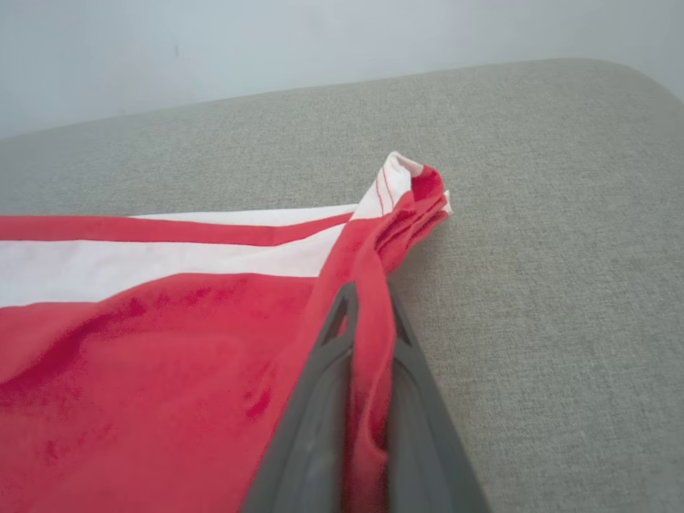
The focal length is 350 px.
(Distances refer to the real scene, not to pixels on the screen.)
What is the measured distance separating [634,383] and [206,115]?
0.360m

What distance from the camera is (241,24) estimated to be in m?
0.434

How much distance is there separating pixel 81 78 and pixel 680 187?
2.119 ft

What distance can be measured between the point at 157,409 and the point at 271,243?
0.096 m

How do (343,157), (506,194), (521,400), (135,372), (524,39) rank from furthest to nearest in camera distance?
(524,39), (343,157), (506,194), (135,372), (521,400)

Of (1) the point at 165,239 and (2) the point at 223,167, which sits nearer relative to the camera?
(1) the point at 165,239

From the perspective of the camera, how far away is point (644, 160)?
201 mm

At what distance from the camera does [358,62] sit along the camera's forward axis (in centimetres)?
45.2

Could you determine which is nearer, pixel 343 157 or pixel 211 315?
pixel 211 315

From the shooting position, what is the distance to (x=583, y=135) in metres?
0.223

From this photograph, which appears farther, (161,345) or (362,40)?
(362,40)

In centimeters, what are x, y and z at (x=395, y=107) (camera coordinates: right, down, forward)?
(4.3, -11.6, 27.8)

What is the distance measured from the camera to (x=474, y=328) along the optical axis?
0.153m

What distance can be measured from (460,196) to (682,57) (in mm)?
465

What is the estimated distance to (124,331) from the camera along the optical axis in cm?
17.5

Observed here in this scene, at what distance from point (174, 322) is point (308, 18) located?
0.396m

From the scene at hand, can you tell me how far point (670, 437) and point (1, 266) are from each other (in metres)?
0.350

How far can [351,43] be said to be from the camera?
1.433 feet

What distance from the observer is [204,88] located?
49.3 centimetres

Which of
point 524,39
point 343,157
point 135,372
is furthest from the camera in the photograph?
point 524,39

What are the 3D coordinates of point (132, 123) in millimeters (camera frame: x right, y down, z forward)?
(-191, -121, 347)

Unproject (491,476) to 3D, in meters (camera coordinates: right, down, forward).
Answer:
(0.056, 0.083, 0.119)

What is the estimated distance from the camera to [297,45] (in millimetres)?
446
